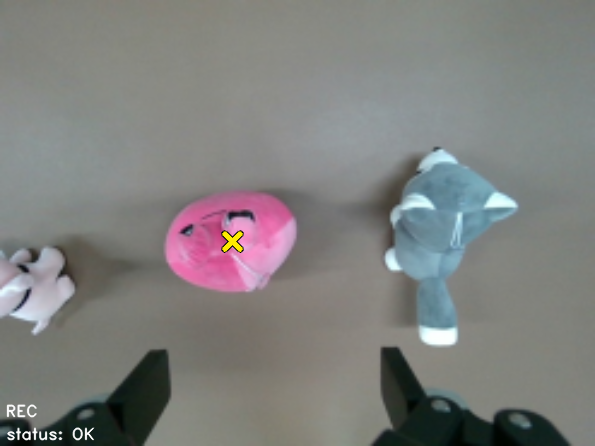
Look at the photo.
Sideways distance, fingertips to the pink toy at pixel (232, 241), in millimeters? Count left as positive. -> +64
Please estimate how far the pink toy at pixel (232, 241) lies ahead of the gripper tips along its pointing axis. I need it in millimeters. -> 253
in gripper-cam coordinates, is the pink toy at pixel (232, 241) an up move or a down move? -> up
